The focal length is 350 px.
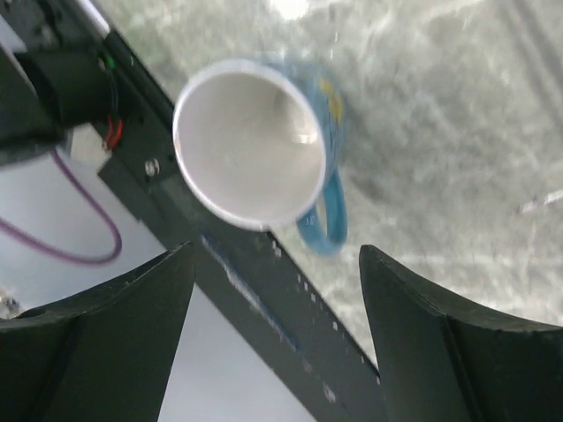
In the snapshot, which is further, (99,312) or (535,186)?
(535,186)

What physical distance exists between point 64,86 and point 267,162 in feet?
0.521

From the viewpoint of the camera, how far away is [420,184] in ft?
0.818

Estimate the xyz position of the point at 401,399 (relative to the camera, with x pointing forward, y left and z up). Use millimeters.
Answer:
(93, -33, -51)

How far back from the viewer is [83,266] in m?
0.454

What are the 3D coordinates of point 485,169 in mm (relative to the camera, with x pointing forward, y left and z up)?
(229, -137, 28)

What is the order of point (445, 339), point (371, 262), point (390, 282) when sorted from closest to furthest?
point (445, 339), point (390, 282), point (371, 262)

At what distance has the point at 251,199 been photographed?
196 millimetres

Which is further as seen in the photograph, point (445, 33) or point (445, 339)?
point (445, 33)

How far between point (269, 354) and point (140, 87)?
30.6cm

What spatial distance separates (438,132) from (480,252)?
99 mm

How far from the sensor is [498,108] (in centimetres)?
20.9

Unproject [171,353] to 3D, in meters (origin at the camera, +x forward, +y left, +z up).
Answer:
(0.122, 0.039, -0.050)

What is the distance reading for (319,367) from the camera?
1.243 ft

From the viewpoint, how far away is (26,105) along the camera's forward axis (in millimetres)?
208

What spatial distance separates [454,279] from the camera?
0.901 ft

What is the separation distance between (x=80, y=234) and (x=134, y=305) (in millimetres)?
387

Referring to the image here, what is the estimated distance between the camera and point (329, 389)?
0.390 m

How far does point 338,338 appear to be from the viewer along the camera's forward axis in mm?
349

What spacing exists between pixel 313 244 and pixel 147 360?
0.117 m

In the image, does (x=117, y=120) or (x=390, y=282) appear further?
(x=117, y=120)

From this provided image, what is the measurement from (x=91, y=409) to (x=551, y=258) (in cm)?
28.4

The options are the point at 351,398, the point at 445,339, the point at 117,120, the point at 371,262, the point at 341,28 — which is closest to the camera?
the point at 445,339
